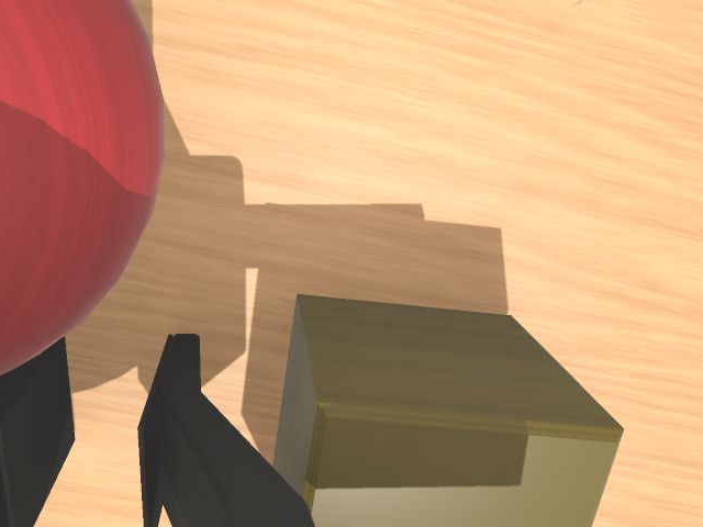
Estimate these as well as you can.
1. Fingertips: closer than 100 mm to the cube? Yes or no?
yes
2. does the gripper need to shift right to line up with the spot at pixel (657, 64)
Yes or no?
yes
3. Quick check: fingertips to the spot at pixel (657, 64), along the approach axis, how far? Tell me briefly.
5 mm from the fingertips.
